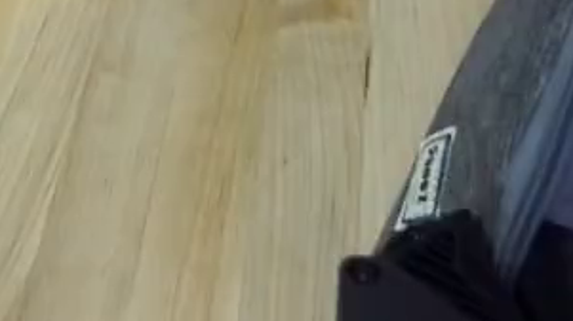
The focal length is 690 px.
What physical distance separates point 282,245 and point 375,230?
38 millimetres

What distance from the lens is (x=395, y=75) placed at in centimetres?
31.7

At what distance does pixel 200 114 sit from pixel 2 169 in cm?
9.4

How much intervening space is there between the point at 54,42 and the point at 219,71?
9.2cm

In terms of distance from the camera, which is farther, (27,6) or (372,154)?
(27,6)

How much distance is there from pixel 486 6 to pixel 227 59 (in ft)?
0.42

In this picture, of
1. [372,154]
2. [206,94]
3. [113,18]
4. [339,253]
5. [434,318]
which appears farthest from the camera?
[113,18]

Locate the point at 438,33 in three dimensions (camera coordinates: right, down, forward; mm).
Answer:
(72, -60, 326)

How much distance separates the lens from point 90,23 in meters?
0.37

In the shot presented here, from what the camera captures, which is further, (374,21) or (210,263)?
(374,21)

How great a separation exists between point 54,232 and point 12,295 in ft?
0.10

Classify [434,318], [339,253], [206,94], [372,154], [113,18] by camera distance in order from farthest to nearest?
[113,18], [206,94], [372,154], [339,253], [434,318]

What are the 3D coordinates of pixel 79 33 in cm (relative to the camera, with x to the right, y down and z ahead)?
(-10.6, -6.5, 36.4)

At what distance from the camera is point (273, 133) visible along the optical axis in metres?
0.31

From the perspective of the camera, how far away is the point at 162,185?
0.31 m

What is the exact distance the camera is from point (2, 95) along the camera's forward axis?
0.35 meters

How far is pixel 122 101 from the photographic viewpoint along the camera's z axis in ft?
1.10

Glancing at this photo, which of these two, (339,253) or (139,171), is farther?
(139,171)

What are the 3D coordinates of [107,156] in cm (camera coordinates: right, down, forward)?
(-8.1, -0.2, 31.9)

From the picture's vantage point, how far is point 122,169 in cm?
31.4

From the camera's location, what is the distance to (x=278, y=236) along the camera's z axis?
284 mm

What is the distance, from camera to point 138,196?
30.5 centimetres

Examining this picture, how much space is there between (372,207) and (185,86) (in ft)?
0.36
